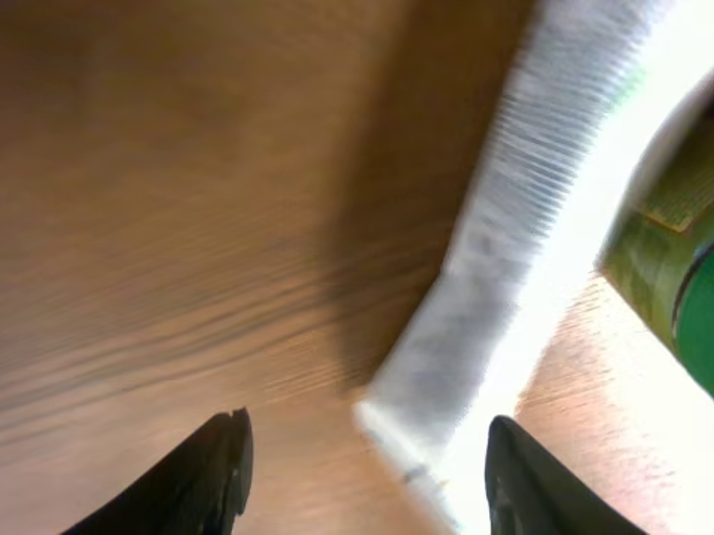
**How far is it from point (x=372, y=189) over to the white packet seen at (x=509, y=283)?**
Straight line: 2.5 inches.

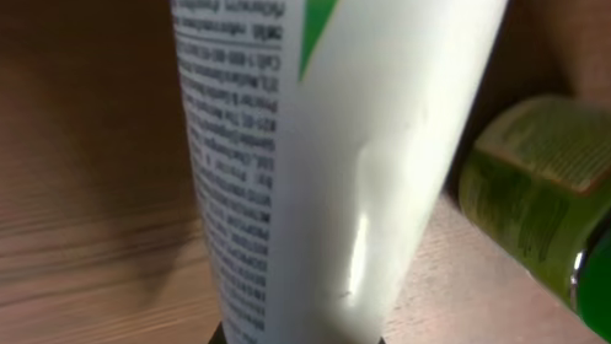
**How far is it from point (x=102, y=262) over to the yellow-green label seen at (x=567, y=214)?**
Straight line: 6.1 inches.

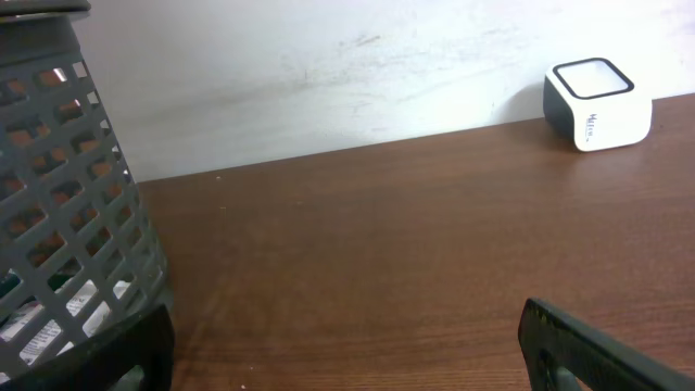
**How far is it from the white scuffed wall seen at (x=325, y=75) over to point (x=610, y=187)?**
Straight line: 16.8 inches.

